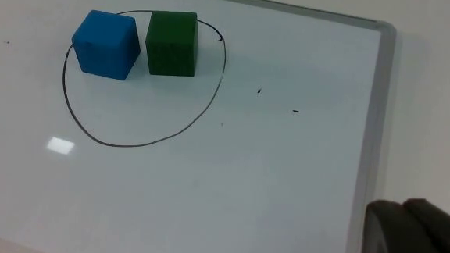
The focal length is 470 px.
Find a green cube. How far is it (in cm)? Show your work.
Pixel: (173, 32)
Endpoints: (170, 75), (172, 12)
Apparent size = √((172 - 170)² + (75 - 12)²) = 63 px
Actual size ≈ 6.7 cm
Depth = focal length · actual size / apparent size = 470 · 6.7 / 63 = 50.0 cm
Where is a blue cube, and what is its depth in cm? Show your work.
Pixel: (106, 46)
Endpoints: (100, 75), (112, 13)
Apparent size = √((112 - 100)² + (75 - 13)²) = 63 px
Actual size ≈ 6.6 cm
Depth = focal length · actual size / apparent size = 470 · 6.6 / 63 = 49.2 cm
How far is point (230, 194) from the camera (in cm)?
42.0
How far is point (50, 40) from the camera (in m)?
0.55
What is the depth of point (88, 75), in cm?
51.6
